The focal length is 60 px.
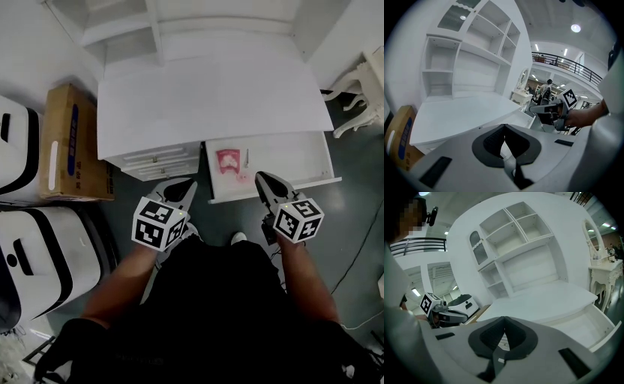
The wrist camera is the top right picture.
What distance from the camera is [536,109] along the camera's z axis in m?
0.198

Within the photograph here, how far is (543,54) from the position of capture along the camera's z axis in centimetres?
316.9

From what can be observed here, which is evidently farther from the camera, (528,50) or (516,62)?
(528,50)

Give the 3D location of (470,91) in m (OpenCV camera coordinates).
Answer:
(-0.449, -0.070, 0.717)

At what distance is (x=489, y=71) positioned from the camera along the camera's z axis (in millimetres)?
842

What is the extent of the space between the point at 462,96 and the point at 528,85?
5.916 m

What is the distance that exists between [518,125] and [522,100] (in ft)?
3.306

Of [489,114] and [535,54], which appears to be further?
[535,54]

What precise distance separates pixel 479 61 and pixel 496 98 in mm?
574

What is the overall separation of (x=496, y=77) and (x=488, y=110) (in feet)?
2.306

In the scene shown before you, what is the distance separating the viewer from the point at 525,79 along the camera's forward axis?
2088 millimetres

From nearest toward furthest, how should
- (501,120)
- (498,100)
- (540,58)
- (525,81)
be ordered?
(501,120)
(498,100)
(525,81)
(540,58)

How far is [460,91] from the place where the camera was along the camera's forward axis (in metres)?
0.603

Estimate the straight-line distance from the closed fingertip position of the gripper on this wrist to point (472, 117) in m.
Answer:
0.318

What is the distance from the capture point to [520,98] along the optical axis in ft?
5.019

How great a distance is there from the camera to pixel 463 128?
238 mm

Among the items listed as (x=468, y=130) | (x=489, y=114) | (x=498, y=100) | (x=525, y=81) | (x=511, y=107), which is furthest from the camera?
(x=525, y=81)

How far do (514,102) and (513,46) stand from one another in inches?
34.48

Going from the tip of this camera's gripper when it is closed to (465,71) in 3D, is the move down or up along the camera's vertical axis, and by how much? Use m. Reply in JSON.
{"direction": "up", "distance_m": 0.375}

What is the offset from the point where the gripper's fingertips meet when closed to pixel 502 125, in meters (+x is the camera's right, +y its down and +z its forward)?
(-0.010, 0.001, -0.008)

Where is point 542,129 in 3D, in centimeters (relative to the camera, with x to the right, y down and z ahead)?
(123.0, 104.9, 145.8)

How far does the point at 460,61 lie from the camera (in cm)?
50.0

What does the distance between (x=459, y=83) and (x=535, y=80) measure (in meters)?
5.887

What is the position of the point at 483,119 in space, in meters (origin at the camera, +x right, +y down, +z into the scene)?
(-0.131, 0.155, 0.354)

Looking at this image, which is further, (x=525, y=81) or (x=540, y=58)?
(x=540, y=58)

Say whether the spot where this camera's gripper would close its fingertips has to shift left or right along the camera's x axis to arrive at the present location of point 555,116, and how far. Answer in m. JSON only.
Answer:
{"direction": "right", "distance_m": 0.187}

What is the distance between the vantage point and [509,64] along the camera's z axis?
0.763 m
